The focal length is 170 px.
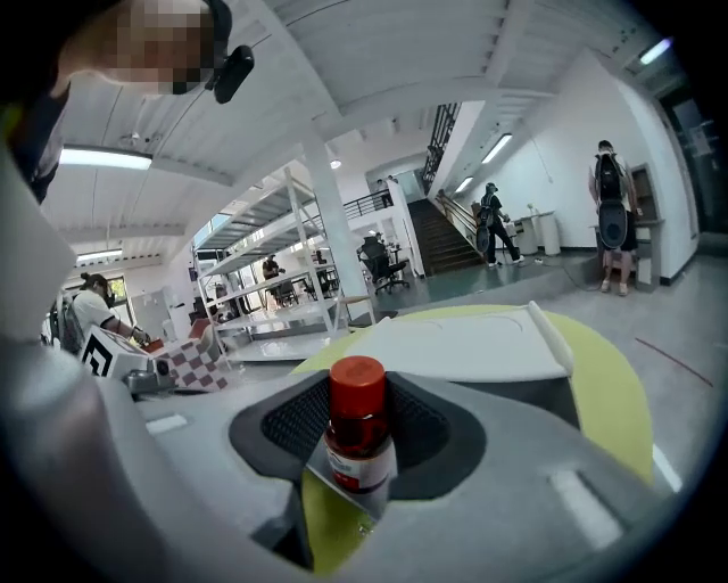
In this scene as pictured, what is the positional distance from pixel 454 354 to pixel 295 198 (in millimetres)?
1676

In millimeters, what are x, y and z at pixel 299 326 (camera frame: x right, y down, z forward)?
(-896, 572, 2415)

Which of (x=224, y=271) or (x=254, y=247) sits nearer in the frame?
(x=254, y=247)

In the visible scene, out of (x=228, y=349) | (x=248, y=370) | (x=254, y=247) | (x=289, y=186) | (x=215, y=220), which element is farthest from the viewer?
(x=215, y=220)

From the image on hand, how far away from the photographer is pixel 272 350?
2.041 metres

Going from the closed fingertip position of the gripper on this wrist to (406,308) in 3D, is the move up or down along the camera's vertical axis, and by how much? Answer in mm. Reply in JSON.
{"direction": "down", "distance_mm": 184}

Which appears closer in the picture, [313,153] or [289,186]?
[289,186]

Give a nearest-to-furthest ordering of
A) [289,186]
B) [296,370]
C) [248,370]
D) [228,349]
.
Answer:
[296,370] < [289,186] < [248,370] < [228,349]

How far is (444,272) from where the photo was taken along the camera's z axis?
3.343 metres

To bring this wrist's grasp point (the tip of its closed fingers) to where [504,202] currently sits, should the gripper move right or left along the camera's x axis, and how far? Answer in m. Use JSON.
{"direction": "right", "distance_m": 3.409}

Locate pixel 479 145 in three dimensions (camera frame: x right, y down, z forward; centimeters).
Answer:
(240.8, -288.4, 247.5)

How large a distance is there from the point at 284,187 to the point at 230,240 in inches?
59.12

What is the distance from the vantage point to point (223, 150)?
149.9 cm

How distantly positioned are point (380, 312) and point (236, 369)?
221.6cm

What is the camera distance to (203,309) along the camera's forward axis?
3820mm

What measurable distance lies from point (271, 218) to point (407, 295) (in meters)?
2.173

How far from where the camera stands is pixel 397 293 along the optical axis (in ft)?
9.104

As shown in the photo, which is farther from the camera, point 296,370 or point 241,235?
point 241,235

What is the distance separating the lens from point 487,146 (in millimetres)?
2591

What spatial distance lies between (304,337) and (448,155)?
4635 mm

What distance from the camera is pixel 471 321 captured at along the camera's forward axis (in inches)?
8.12

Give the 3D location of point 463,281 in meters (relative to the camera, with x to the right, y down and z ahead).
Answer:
(1.508, -0.080, 2.307)

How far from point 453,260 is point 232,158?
4393mm

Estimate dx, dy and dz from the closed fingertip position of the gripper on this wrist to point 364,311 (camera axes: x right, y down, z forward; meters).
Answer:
(0.051, 0.233, 1.909)

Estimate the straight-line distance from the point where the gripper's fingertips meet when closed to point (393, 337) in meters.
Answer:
0.139

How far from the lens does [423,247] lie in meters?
3.409

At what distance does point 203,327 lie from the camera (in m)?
1.896
